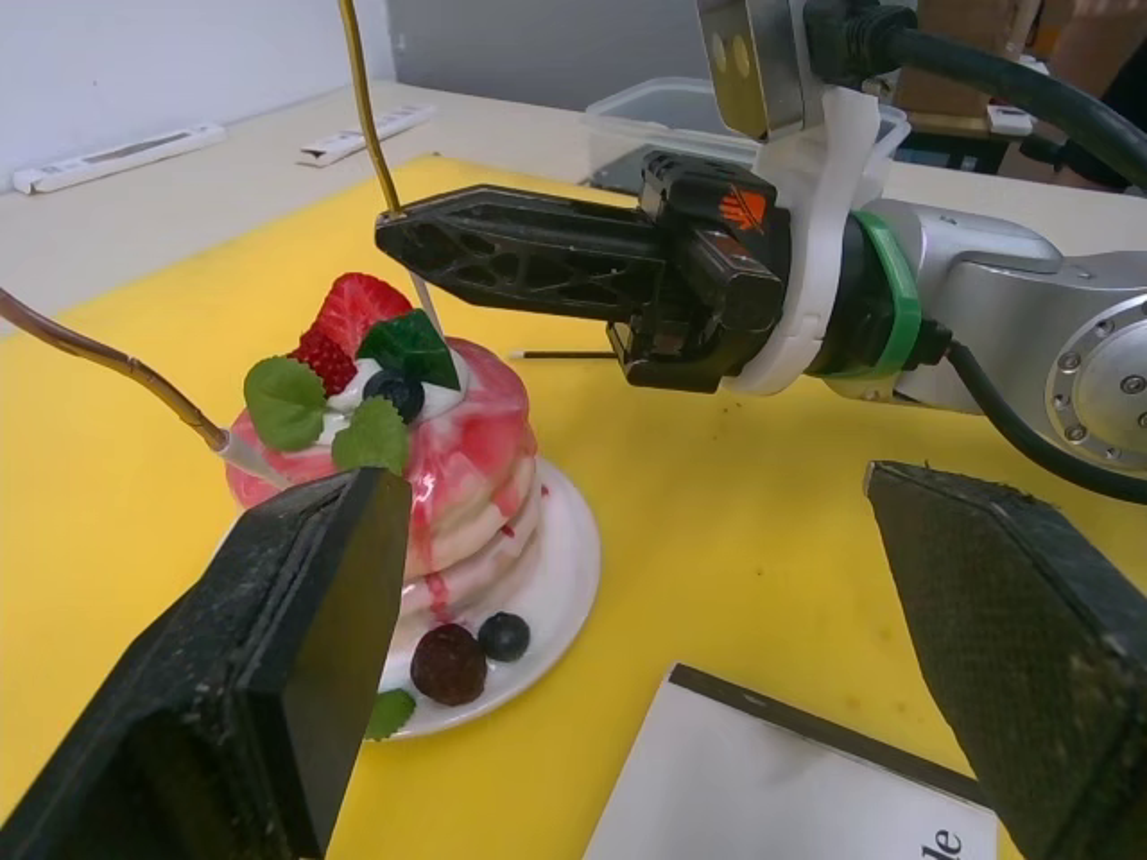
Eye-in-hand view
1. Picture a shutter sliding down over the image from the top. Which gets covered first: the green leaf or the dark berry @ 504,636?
the green leaf
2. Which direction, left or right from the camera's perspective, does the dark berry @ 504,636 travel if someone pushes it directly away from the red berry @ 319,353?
right
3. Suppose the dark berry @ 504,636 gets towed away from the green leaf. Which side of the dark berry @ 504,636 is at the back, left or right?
left
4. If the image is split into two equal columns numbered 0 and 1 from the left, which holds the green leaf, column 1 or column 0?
column 0
